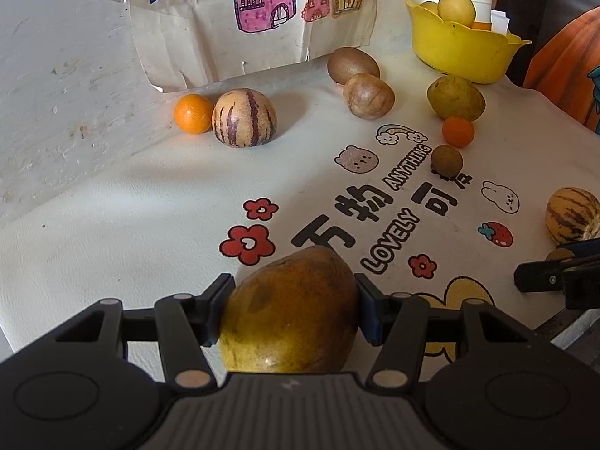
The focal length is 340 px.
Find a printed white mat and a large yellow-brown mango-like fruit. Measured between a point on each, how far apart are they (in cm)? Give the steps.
Printed white mat: at (130, 212), depth ≈ 20.4 cm
Large yellow-brown mango-like fruit: at (288, 312), depth ≈ 10.5 cm
Gap across the image ≈ 10.9 cm
Depth gap = 20.4 - 10.5 = 9.9 cm
Total distance = √(gap across the image² + depth gap²) = √(10.9² + 9.9²) = 14.7 cm
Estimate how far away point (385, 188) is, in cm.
24.8
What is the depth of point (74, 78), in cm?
18.5
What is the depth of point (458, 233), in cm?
21.8
